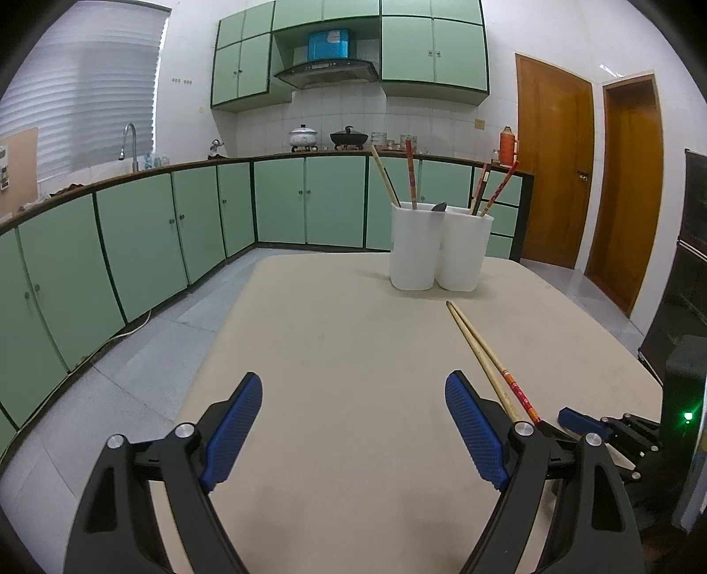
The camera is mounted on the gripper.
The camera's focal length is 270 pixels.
Q: I'd like the distance from the camera to the surface at (x=561, y=276). Answer in a sentence.
A: The depth is 1.88 meters.
Q: Give me the direct distance from the surface at (x=259, y=126) to the surface at (x=486, y=149). Tell me briefly.
A: Approximately 2.15 meters.
Q: For this image, determine the depth of the surface at (x=259, y=126). Tell me briefly.
A: 2.18 meters from the camera.
